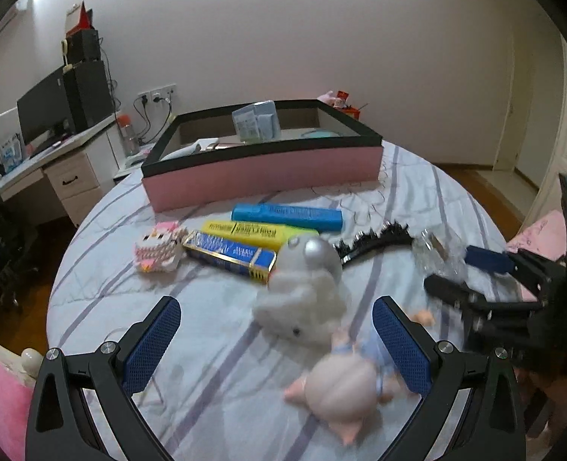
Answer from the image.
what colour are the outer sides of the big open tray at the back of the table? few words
dusty pink, with a dark rim
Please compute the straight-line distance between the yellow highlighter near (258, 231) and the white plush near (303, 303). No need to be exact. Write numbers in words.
Ten centimetres.
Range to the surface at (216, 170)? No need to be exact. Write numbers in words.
Twenty-three centimetres.
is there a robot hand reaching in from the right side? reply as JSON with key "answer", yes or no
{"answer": "yes"}
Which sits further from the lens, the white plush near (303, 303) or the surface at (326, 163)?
The surface at (326, 163).
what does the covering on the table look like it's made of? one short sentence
It looks like fabric or a thin plastic sheet.
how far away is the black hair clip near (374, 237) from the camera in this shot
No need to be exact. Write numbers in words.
Nineteen centimetres.
